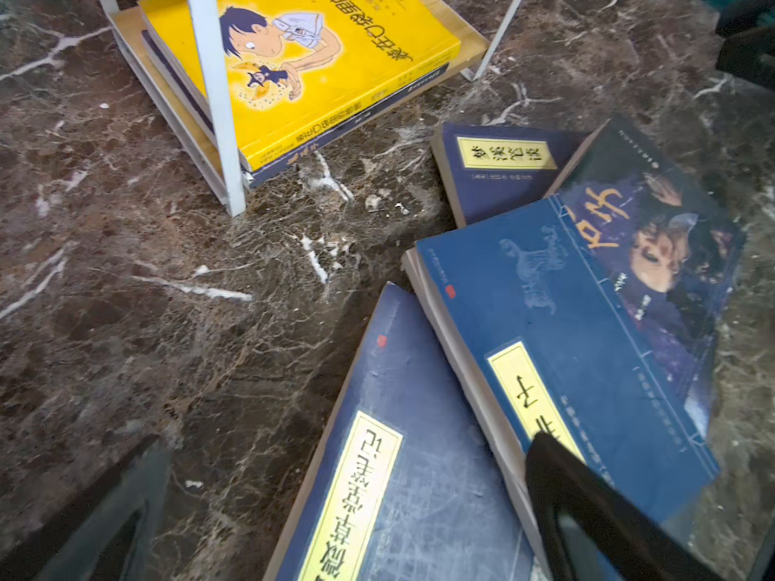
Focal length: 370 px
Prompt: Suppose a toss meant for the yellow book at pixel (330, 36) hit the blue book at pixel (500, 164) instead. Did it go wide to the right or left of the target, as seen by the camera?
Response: right

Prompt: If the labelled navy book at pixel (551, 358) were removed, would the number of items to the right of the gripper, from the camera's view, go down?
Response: yes

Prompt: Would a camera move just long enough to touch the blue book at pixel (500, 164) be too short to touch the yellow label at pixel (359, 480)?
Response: no

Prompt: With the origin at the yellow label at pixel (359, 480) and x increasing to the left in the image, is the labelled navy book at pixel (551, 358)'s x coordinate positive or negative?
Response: negative

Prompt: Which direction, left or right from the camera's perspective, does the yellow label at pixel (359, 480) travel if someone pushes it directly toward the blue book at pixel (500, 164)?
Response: right

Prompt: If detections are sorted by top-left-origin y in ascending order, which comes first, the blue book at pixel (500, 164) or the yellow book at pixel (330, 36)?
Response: the yellow book

